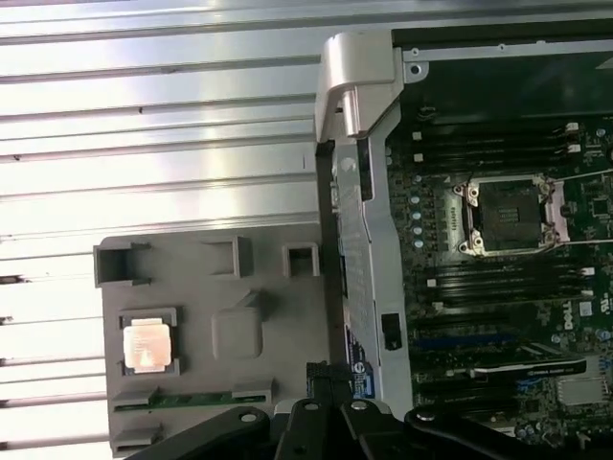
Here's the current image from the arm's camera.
The distance between the camera and the spot at (x=446, y=240) comes out to 360 millimeters.
Depth-wise, of the spot at (x=369, y=74) and the spot at (x=539, y=213), the nearer is the spot at (x=369, y=74).
From where the picture was taken, the spot at (x=107, y=379) is about 358 millimeters away.
The spot at (x=107, y=379) and the spot at (x=539, y=213) sit about 443 millimeters from each other.
The z-distance from the camera to the spot at (x=429, y=207) is 360 millimeters.
Going straight from the spot at (x=429, y=207) to the spot at (x=446, y=240) covers 35 millimeters.
